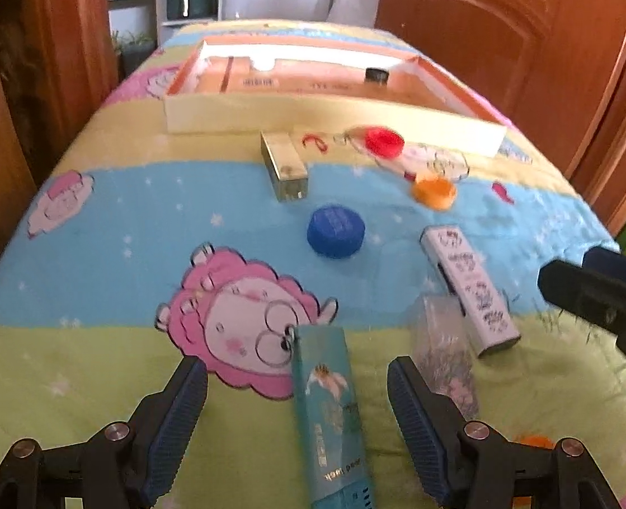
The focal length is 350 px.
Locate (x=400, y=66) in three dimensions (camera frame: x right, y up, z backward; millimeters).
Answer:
(126, 267, -428)

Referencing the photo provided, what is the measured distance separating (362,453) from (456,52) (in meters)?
0.976

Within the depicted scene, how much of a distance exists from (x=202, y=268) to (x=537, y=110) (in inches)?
30.68

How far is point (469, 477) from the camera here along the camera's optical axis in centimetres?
6.0

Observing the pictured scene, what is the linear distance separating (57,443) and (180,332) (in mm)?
74

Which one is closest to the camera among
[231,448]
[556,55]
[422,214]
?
[231,448]

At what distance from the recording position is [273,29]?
56.9cm

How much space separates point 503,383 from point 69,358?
0.653ft

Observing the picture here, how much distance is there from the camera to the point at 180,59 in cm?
40.3

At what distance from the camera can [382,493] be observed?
0.103 metres

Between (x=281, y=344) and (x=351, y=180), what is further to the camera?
(x=351, y=180)

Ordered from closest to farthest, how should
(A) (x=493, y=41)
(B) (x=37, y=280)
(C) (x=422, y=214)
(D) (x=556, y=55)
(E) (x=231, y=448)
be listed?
(E) (x=231, y=448) → (B) (x=37, y=280) → (C) (x=422, y=214) → (D) (x=556, y=55) → (A) (x=493, y=41)

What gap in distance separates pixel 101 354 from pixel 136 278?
0.043 metres

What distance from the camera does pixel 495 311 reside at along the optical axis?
0.155 m

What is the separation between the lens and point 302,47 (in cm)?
40.2

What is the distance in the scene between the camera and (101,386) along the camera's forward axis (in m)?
0.113

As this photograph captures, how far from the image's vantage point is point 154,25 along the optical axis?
1.463 metres

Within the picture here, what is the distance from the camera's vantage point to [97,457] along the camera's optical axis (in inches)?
2.26

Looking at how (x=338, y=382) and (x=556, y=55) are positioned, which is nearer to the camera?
(x=338, y=382)

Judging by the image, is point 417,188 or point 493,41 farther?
point 493,41

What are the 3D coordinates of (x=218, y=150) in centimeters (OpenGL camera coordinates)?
(-6.7, 7.5, -23.3)

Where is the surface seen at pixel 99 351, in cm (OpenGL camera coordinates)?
(-9.1, -4.1, -12.3)
